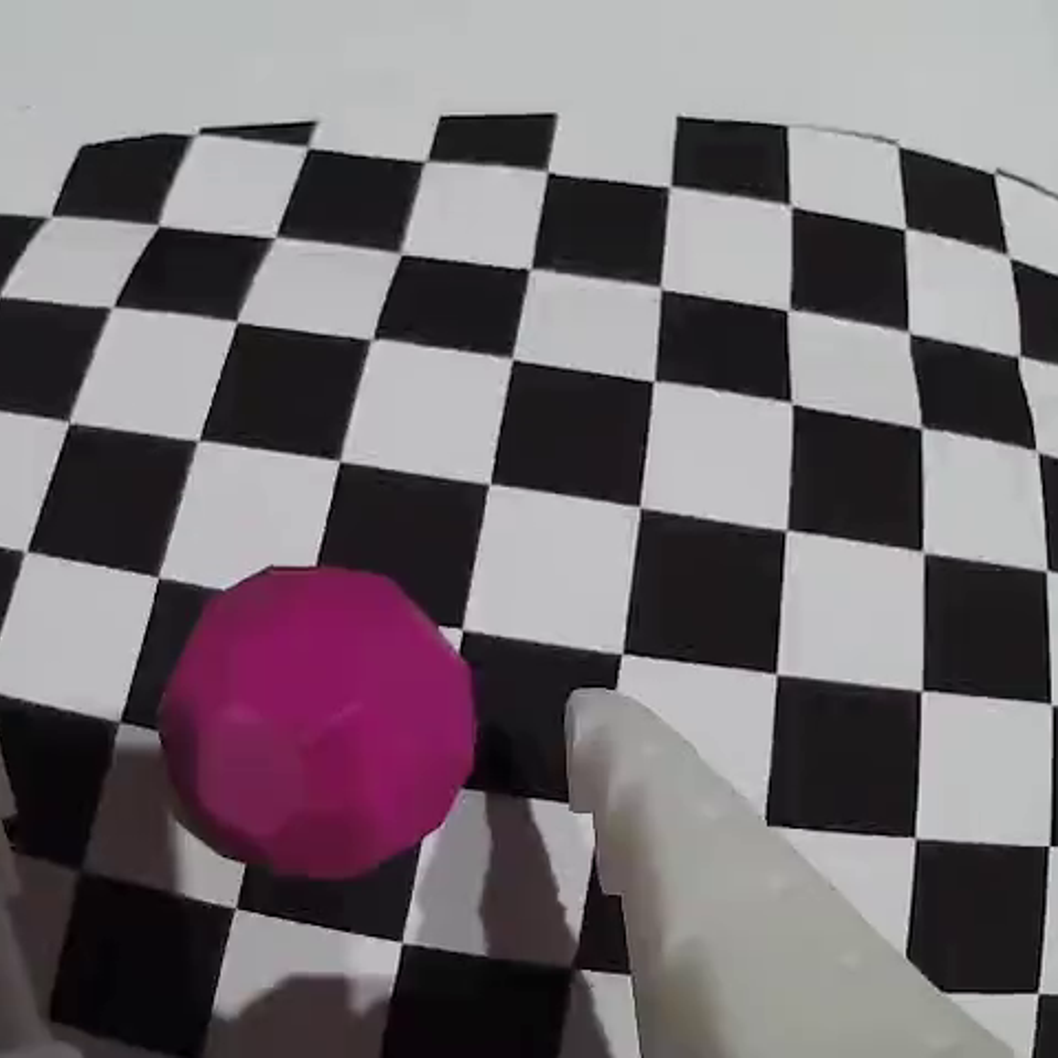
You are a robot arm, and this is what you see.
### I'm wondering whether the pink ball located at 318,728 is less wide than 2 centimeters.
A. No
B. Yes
A.

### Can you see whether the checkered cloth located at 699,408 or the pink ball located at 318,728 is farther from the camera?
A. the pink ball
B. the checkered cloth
B.

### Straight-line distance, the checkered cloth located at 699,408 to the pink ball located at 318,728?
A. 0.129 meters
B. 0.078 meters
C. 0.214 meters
B.

